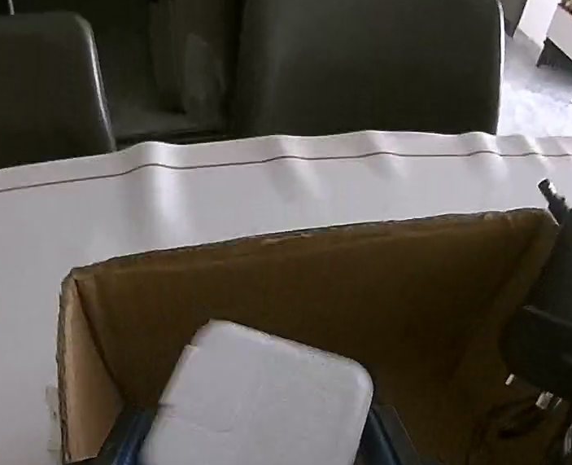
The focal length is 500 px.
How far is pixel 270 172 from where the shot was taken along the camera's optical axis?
46.1 centimetres

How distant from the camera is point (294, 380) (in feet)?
0.335

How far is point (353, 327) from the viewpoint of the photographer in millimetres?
270

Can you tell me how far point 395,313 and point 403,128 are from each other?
1.566 ft

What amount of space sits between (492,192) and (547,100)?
212.3 centimetres

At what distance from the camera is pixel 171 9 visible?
4.556ft

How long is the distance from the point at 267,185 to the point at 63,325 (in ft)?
0.985

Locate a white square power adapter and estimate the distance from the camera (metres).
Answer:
(262, 431), 0.095 metres

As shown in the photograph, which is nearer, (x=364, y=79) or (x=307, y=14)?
(x=307, y=14)

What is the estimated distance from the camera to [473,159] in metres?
0.515

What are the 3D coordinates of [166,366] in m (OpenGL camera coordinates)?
(-0.062, -0.069, -0.248)

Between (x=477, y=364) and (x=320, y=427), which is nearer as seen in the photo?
(x=320, y=427)

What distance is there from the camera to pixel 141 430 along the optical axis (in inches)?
3.92

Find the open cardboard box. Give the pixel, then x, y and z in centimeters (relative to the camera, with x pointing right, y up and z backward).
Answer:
[343, 259], at (2.6, -1.2, -22.1)

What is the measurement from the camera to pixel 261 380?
0.102m

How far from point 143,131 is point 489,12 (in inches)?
48.20

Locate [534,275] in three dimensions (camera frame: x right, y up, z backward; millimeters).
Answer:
(135, -20, -247)

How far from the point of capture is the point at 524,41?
8.420ft

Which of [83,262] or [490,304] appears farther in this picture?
[83,262]
